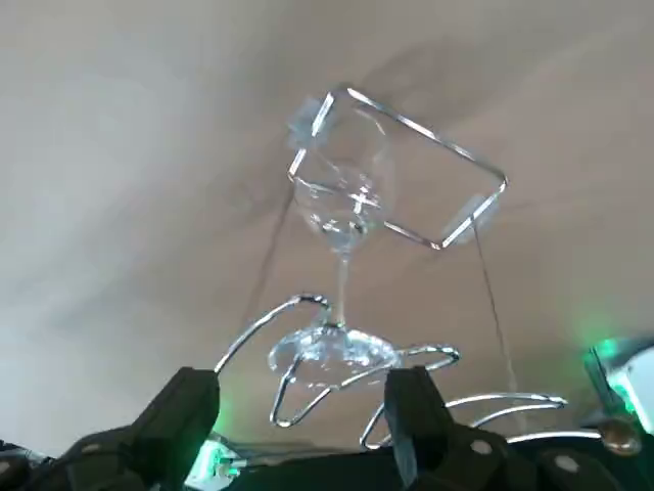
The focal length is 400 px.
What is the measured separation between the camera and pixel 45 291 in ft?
2.055

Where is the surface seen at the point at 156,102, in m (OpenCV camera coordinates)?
(-0.168, -0.143, 0.381)

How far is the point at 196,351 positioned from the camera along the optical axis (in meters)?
0.705

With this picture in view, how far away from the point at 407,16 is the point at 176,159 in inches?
10.57

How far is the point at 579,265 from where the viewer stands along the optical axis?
0.466 m

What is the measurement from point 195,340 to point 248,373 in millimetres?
127

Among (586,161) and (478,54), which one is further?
(586,161)

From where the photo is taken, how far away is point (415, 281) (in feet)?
1.692

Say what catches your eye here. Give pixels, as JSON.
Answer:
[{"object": "clear goblet", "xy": [342, 208]}, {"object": "wire cup holder", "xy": [413, 127]}]

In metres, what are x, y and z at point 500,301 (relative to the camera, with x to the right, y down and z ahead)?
(0.227, 0.069, 0.525)

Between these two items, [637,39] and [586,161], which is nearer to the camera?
[637,39]

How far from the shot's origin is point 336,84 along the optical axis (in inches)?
13.78

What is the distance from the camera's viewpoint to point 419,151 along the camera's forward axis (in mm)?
387

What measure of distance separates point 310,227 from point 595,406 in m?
0.617

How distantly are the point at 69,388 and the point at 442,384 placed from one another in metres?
0.814

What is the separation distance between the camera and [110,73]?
365 mm

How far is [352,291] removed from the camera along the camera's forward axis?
54.3 centimetres

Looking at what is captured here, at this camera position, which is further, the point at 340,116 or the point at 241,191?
the point at 241,191
